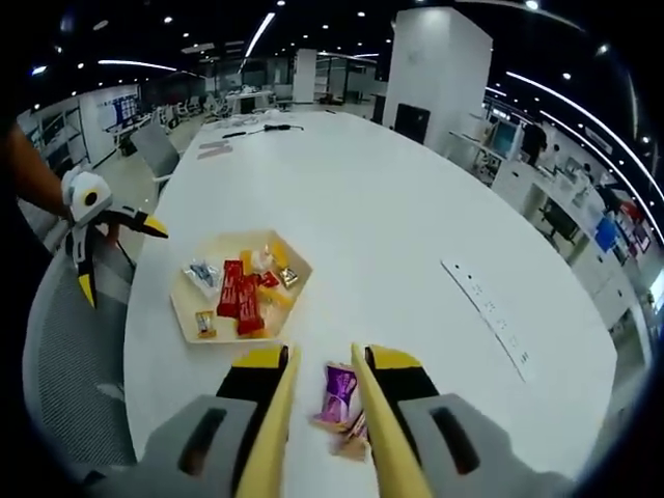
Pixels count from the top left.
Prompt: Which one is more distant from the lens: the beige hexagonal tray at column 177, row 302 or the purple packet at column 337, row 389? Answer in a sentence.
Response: In this photo, of the beige hexagonal tray at column 177, row 302 and the purple packet at column 337, row 389, the more distant one is the beige hexagonal tray.

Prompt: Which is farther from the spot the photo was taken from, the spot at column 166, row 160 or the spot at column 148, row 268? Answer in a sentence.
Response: In terms of distance to the camera, between the spot at column 166, row 160 and the spot at column 148, row 268 the larger belongs to the spot at column 166, row 160.

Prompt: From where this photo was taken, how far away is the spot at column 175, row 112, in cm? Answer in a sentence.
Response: From the lens, the spot at column 175, row 112 is about 407.8 cm away.

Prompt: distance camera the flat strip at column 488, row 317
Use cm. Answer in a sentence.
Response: Seen from the camera, the flat strip at column 488, row 317 lies at a depth of 29.6 cm.

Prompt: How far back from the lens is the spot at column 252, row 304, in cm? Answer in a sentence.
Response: Along the camera's viewing axis, the spot at column 252, row 304 is 25.4 cm out.

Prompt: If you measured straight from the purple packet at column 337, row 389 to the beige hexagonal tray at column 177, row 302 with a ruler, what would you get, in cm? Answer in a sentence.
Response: distance from the purple packet at column 337, row 389 to the beige hexagonal tray at column 177, row 302 is roughly 24.4 cm

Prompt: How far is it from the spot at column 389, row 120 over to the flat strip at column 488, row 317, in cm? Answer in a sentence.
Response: Between the spot at column 389, row 120 and the flat strip at column 488, row 317, the distance is 325.0 cm.

